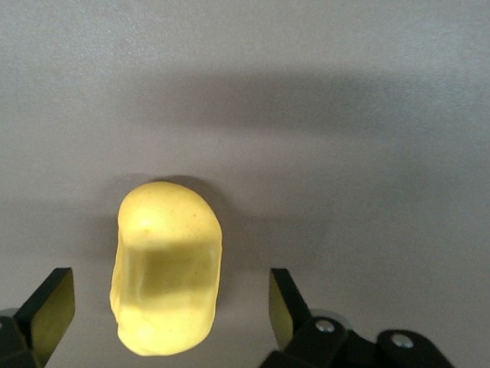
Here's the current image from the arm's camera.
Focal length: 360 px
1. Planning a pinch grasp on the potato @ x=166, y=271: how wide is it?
It's about 0.049 m across.
